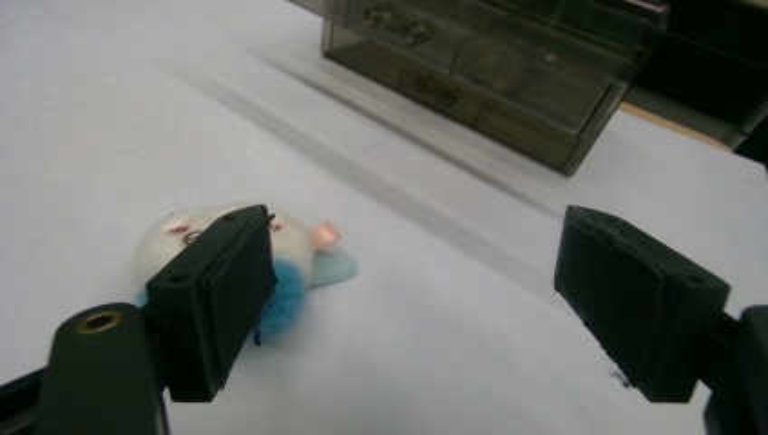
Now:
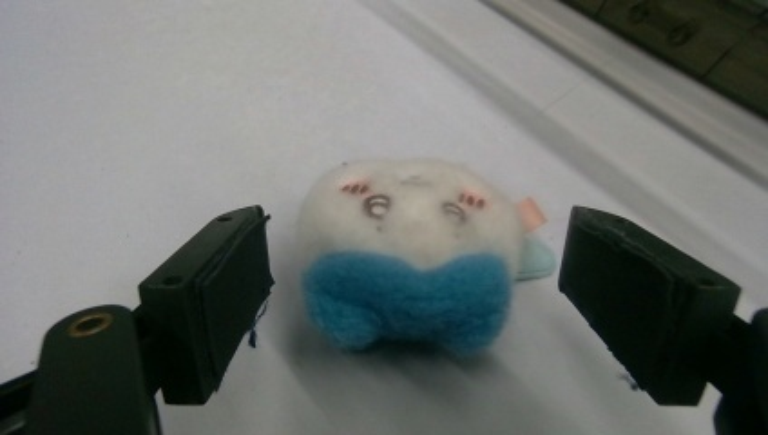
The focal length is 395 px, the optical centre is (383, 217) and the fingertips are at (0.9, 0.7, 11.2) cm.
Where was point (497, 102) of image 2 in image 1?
[316, 158]
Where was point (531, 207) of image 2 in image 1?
[327, 228]
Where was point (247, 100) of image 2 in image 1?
[94, 179]
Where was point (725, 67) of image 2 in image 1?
[488, 118]
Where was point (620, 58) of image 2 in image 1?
[415, 117]
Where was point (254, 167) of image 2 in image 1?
[98, 230]
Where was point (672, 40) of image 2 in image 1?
[445, 102]
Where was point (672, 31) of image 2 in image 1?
[444, 96]
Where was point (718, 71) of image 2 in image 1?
[482, 121]
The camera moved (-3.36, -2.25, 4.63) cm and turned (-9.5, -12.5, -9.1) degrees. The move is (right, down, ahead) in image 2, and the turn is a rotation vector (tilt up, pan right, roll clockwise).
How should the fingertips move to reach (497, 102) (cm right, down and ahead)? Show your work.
Match in image 1: (316, 158)
Lens distortion: small
Corrected for the turn = (316, 158) rotated by (9.5, 12.5, 9.1) degrees = (418, 86)
Disparity in x = 418 - 497 = -79 px
Pixels from centre = 418 - 383 = 35 px
Depth = (focal length * move right - pixels from centre * move ahead) / disparity = (395 * (-3.36) - 35 * 4.63) / (-79) = (-1327.2 - 162.05) / (-79) = -1489.25 / (-79) = 18.9 cm
Right of the camera = (x - centre x) * depth / focal length = (497 - 383) * 18.9 / 395 = 5.5 cm
Down from the camera = (y - centre y) * depth / focal length = (102 - 217) * 18.9 / 395 = -5.5 cm
Offset = (right, down, depth) - fingertips = (5.5, -5.5, 18.9) - (0.9, 0.7, 11.2) = (4.6, -6.2, 7.7) cm
Would the fingertips close on that exact spot? no
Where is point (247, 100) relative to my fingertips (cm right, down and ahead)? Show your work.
Match in image 1: (94, 179)
Lens distortion: small, but there's too little parallax to triangulate reliably
Estimated depth: about 16.5 cm
Right of the camera = (x - centre x) * depth / focal length = (247 - 383) * 16.5 / 395 = -5.7 cm
Down from the camera = (y - centre y) * depth / focal length = (100 - 217) * 16.5 / 395 = -4.9 cm
Offset = (right, down, depth) - fingertips = (-5.7, -4.9, 16.5) - (0.9, 0.7, 11.2) = (-6.6, -5.6, 5.3) cm
Would the fingertips close on that exact spot? no
